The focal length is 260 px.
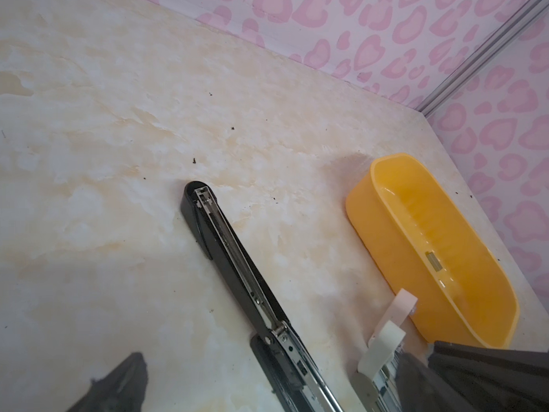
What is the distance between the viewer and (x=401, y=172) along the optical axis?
419 millimetres

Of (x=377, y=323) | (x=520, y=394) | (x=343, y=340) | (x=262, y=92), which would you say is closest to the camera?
(x=520, y=394)

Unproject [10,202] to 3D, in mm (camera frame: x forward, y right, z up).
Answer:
(188, -193, 3)

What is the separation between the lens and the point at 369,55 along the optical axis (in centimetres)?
62.0

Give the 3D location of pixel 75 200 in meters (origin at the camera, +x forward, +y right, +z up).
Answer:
(0.210, -0.162, 0.004)

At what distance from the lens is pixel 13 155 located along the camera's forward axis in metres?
0.20

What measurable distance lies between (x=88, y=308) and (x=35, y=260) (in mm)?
48

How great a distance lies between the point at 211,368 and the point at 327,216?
0.22 m

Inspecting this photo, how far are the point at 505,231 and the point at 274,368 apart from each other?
71.3cm

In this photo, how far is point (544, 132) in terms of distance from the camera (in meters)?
0.60

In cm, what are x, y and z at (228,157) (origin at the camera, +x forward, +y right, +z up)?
(31.7, -5.5, 5.4)

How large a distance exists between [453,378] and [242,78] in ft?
1.39

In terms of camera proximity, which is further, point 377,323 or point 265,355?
point 377,323

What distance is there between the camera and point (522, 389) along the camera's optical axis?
179mm

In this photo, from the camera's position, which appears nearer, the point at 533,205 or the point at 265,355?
the point at 265,355

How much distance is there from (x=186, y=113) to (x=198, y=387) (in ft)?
0.88

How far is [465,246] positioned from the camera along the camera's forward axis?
0.40 metres

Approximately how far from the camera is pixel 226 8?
468 millimetres

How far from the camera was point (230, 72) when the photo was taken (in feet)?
1.33

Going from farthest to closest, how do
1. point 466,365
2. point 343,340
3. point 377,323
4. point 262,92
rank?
point 262,92
point 377,323
point 343,340
point 466,365

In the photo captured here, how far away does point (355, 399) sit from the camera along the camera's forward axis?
0.24 m

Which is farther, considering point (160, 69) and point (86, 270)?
point (160, 69)

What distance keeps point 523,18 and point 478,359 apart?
76.9 cm
